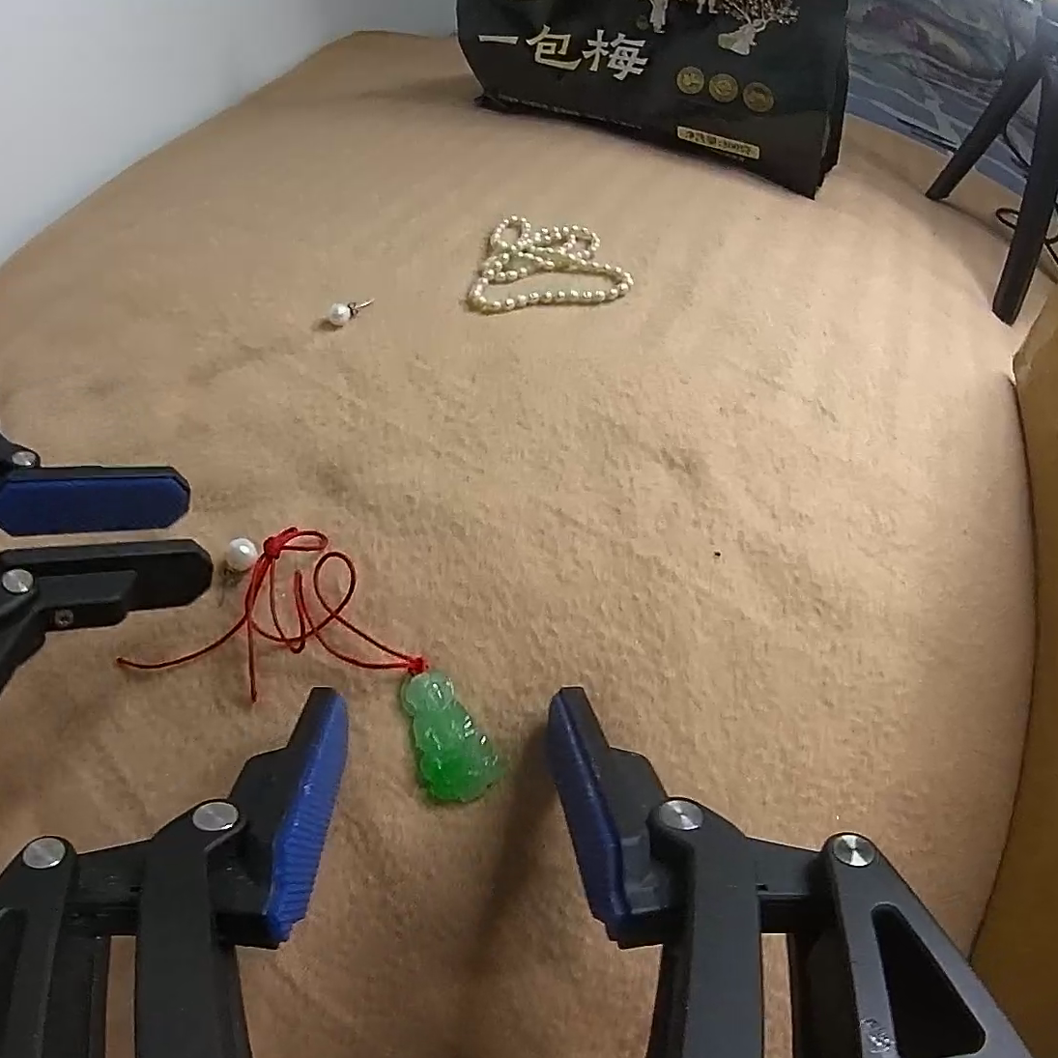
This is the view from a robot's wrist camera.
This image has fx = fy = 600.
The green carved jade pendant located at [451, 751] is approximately 1.5 centimeters in width.
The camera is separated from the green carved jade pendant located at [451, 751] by 12.4 centimeters.
